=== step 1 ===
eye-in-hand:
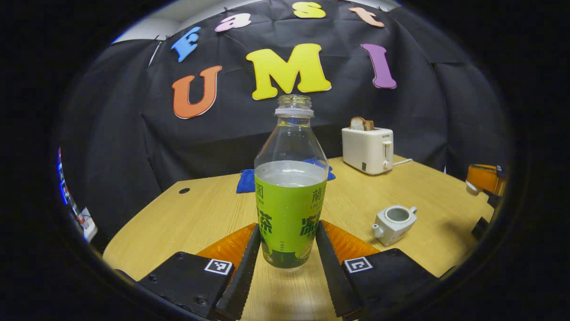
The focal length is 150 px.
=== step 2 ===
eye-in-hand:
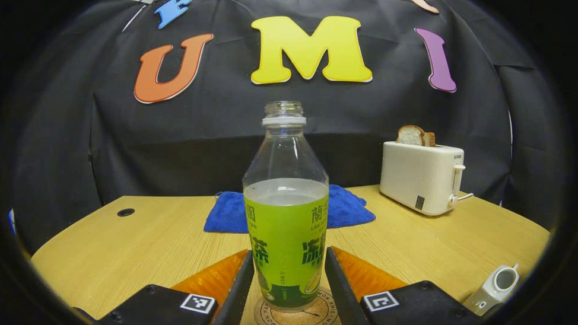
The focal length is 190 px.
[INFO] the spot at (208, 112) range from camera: 445 mm
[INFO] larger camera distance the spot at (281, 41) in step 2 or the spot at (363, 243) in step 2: the spot at (281, 41) in step 2
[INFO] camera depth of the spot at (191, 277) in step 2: 87 mm
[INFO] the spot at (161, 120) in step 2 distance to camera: 432 mm
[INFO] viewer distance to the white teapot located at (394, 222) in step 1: 161 mm
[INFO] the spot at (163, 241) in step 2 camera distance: 240 mm
